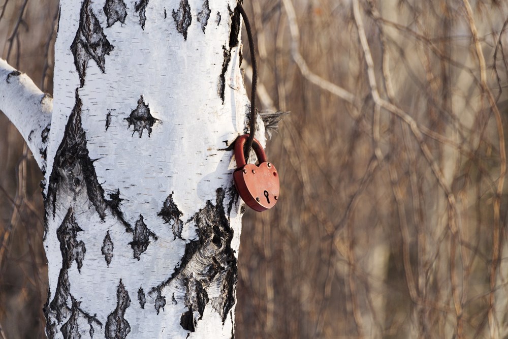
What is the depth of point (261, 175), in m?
3.110
